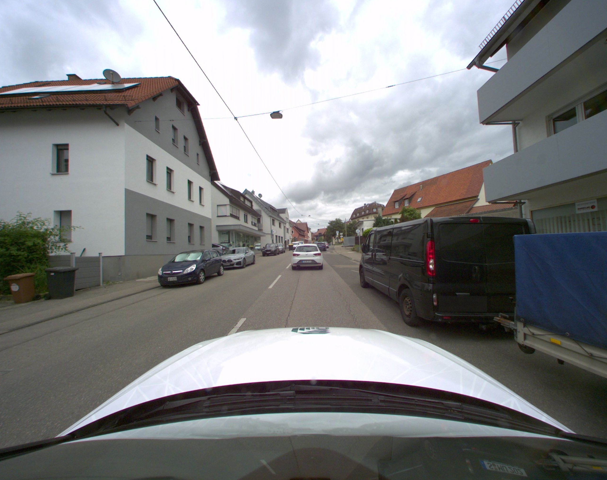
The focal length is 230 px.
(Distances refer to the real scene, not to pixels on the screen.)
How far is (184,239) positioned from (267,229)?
98.4 ft

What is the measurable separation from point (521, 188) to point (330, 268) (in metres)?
8.85

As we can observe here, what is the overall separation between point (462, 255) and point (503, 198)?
17.6 ft

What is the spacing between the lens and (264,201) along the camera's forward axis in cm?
5064

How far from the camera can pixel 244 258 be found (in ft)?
52.1

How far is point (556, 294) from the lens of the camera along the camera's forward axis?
2067 millimetres

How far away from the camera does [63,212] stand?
11520 millimetres

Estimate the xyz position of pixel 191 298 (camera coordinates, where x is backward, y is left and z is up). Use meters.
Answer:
(-7.10, 3.41, -1.75)

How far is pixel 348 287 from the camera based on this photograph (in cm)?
770

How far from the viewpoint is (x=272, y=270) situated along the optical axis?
42.2 ft

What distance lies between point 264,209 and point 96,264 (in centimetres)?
3723

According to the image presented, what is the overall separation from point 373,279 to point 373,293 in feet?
2.48

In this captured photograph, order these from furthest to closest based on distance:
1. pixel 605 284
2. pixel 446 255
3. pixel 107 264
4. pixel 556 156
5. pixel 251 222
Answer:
pixel 251 222 → pixel 107 264 → pixel 556 156 → pixel 446 255 → pixel 605 284

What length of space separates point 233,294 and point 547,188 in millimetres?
9403

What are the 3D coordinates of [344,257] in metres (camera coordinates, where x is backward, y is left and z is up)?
(-22.67, -4.06, -1.66)

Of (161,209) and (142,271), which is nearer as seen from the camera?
(142,271)

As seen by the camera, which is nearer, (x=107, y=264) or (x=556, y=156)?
(x=556, y=156)

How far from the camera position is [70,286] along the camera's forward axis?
26.6 ft

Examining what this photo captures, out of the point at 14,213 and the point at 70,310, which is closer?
the point at 70,310

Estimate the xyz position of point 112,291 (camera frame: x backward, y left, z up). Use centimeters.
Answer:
(-896, 730, -195)

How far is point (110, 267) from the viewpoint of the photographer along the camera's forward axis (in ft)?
36.5

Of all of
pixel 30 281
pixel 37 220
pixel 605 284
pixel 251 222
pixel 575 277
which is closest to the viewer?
pixel 605 284

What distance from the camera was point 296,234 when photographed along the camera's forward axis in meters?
78.5
